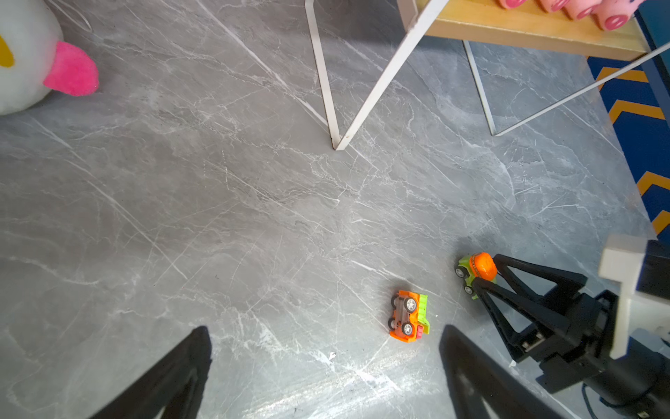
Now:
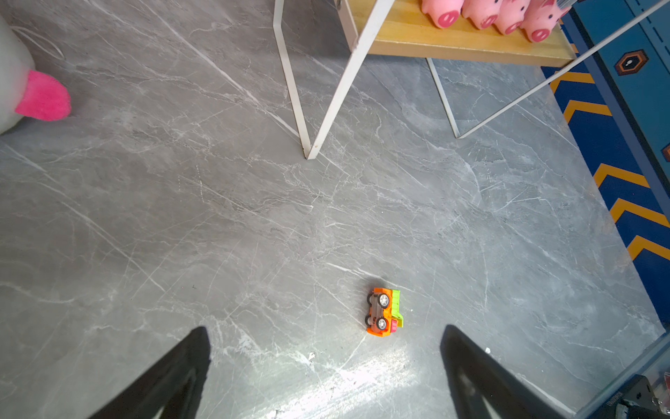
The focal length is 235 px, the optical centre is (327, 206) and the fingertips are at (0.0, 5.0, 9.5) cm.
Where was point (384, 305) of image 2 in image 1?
[411, 310]
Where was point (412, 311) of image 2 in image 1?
[437, 317]
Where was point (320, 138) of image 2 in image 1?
[353, 128]
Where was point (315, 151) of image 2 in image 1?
[345, 141]
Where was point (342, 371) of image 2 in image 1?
[362, 374]
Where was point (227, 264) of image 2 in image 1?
[250, 255]
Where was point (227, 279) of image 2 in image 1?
[250, 271]
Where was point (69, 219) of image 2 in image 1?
[94, 199]
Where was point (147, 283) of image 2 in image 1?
[170, 270]
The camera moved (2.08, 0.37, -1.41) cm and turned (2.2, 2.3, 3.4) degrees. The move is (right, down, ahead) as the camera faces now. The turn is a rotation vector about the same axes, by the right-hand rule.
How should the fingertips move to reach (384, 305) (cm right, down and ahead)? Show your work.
Match in image 1: (411, 310)
Lens distortion: small
Corrected for the turn = (411, 310) rotated by (-2.2, -2.3, -3.4) degrees = (408, 314)
Shift in x = 408 - 384 = 24 px
Pixels from centre = 408 - 327 = 81 px
Depth = (focal length · move right - pixels from centre · move ahead) / shift = (235 · 2.08 - 81 · (-1.41)) / 24 = (488.8 - (-114.21)) / 24 = 603.01 / 24 = 25.1 cm
Right of the camera ≈ 6.1 cm
Down from the camera ≈ 9.9 cm
Offset = (right, down, depth) - fingertips = (6.1, 9.9, 25.1) - (0.0, 5.0, 9.5) = (6.1, 4.9, 15.6) cm
Is that point where the fingertips would close? no
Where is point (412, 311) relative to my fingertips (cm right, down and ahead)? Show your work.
Match in image 1: (437, 317)
Lens distortion: small
Corrected for the turn = (437, 317) rotated by (-2.2, -2.3, -3.4) degrees = (434, 320)
Shift in x = 434 - 412 = 22 px
Pixels from centre = 434 - 327 = 107 px
Depth = (focal length · move right - pixels from centre · move ahead) / shift = (235 · 2.08 - 107 · (-1.41)) / 22 = (488.8 - (-150.87)) / 22 = 639.67 / 22 = 29.1 cm
Right of the camera ≈ 10.6 cm
Down from the camera ≈ 12.3 cm
Offset = (right, down, depth) - fingertips = (10.6, 12.3, 29.1) - (0.0, 5.0, 9.5) = (10.6, 7.3, 19.6) cm
Is that point where the fingertips would close? no
